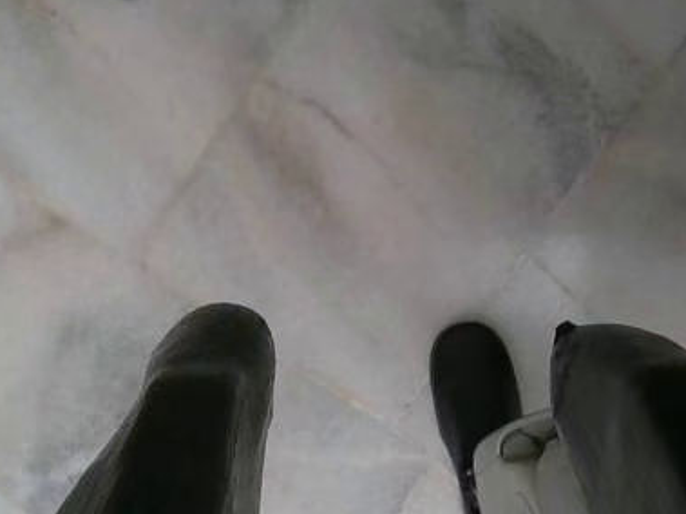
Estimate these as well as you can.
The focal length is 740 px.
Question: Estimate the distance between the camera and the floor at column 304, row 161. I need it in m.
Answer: 0.670 m.

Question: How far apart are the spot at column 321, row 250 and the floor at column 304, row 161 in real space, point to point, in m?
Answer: 0.081 m.

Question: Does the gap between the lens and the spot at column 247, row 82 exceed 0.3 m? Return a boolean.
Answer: True

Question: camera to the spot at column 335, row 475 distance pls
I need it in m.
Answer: 0.660 m.

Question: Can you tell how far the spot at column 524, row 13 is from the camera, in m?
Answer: 0.654 m.

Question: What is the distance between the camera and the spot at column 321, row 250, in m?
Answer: 0.667 m.

